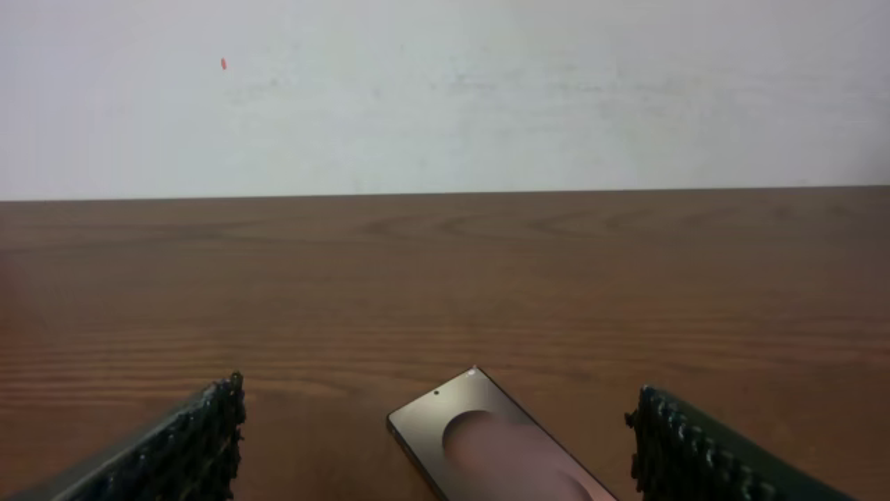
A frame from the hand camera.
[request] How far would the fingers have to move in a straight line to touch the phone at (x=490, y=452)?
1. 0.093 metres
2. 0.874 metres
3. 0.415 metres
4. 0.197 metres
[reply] 4.
